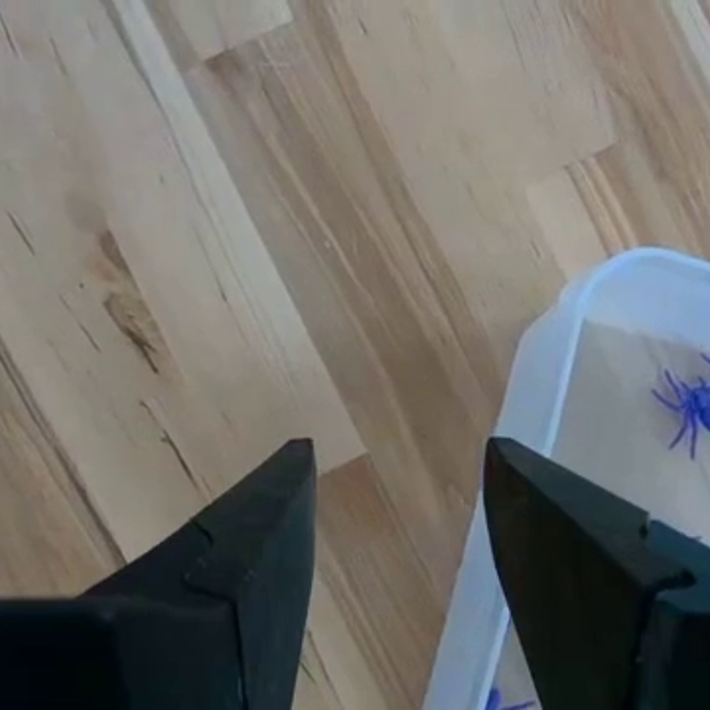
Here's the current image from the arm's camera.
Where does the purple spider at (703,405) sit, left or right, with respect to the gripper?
right
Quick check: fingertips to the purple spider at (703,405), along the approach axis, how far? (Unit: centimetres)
approximately 10.4 centimeters
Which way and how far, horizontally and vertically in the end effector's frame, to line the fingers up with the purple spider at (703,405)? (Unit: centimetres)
right by 11.1 centimeters and down by 3.8 centimeters
